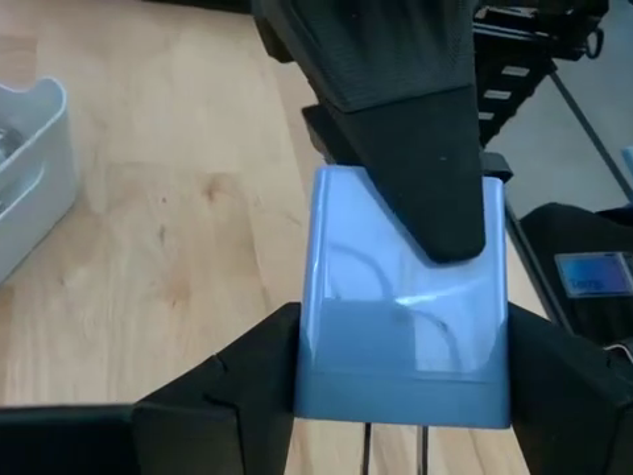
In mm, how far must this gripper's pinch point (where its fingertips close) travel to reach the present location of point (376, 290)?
21

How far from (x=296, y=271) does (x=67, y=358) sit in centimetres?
14.5

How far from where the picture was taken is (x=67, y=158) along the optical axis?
0.853ft

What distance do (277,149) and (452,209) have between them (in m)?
0.291

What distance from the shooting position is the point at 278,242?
320mm

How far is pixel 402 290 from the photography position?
0.296ft

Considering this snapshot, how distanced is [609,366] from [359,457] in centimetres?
22.0

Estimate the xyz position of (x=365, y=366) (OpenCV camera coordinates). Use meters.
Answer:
(0.010, 0.026, 0.087)

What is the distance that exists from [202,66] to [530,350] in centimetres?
39.0

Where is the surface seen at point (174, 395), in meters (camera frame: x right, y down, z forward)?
(-0.020, 0.023, 0.063)

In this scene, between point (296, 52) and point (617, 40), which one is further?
point (617, 40)

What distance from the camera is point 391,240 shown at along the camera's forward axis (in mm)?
93

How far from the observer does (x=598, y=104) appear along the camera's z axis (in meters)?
2.289

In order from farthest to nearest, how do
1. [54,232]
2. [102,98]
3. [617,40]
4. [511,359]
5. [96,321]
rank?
[617,40], [102,98], [54,232], [96,321], [511,359]

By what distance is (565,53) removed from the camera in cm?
58.8

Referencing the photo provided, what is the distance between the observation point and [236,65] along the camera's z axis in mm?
408

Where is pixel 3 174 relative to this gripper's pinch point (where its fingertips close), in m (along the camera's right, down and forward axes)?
(-0.165, -0.049, 0.103)

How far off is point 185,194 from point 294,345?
0.833 feet

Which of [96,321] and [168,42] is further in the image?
[168,42]

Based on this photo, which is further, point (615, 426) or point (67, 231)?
point (67, 231)

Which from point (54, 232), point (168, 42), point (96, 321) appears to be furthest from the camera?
point (168, 42)

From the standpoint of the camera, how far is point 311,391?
3.41 inches

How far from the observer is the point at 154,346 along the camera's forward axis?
0.262 metres

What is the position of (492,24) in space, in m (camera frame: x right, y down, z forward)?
(0.235, -0.284, 0.550)

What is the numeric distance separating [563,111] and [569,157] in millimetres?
368

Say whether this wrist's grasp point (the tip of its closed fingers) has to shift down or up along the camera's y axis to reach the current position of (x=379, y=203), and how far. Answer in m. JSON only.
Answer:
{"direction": "up", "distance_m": 0.028}

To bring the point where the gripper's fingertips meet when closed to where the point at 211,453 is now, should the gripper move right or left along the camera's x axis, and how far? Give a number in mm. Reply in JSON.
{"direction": "left", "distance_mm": 33}
